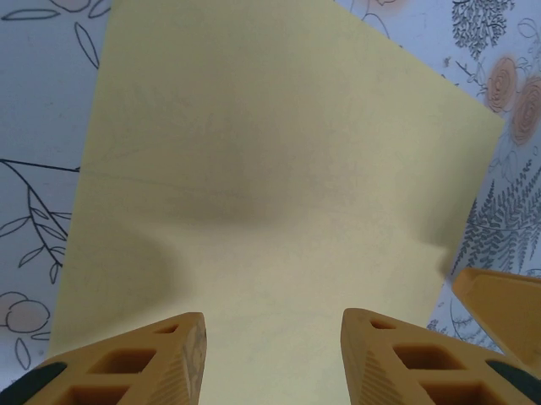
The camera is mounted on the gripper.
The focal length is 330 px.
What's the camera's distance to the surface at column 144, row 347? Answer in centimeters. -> ~7.1 cm
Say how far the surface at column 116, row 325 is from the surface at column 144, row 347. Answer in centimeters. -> ~3.1 cm
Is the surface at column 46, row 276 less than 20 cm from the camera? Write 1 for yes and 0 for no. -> 1
